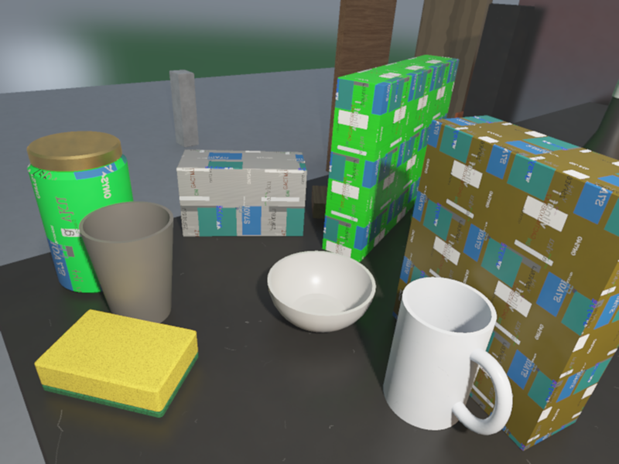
Prompt: Does the box near (241, 192) lie beyond 110 cm of the camera? Return a boolean.
Response: False

Prompt: Estimate depth: pixel (404, 74). Use centimetres.
Response: 49.0 cm

Prompt: Length of the straight line joining the sponge near (120, 362) and the bowl near (320, 290)? Use centimetres.
Response: 21.1 cm

Prompt: Find the depth of the sponge near (120, 362). Use centimetres.
Response: 33.2 cm

Prompt: does the bowl near (320, 290) exceed 30 cm in distance from the camera
Return a boolean.
Response: True

